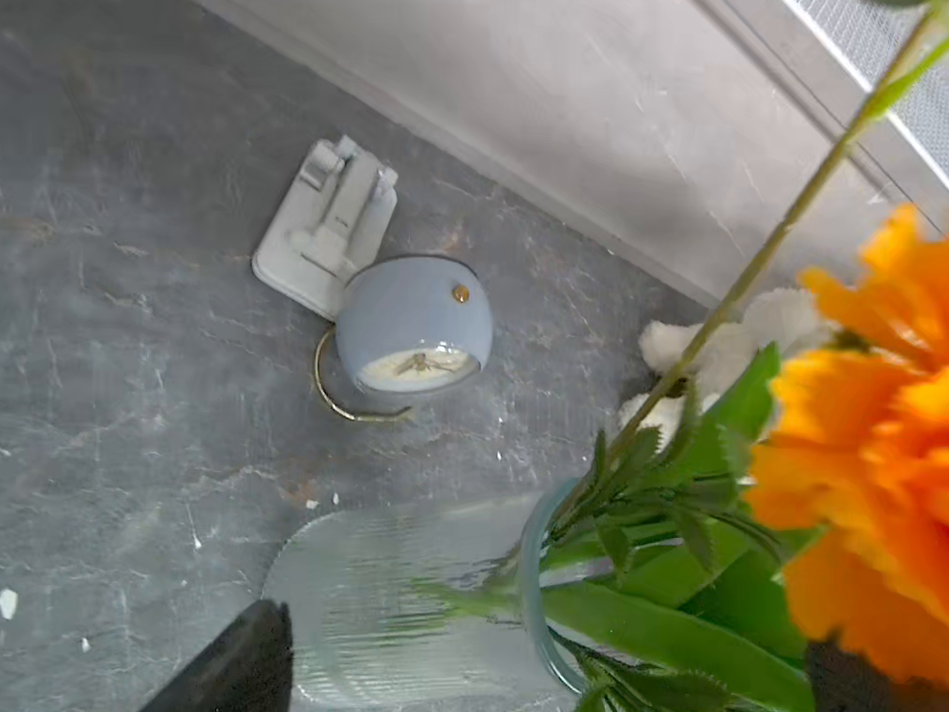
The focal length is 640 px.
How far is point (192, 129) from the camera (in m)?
0.385
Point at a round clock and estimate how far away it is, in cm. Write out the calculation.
Position in the image: (414, 322)
Opposite edges: (335, 344), (488, 306)
Apparent span = sqrt((488 - 335)^2 + (344 - 306)^2) = 158 px
True span ≈ 8.5 cm
Depth = focal length * true span / apparent span = 640 * 8.5 / 158 = 34.4 cm
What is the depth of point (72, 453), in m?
0.293
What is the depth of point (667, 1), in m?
0.455
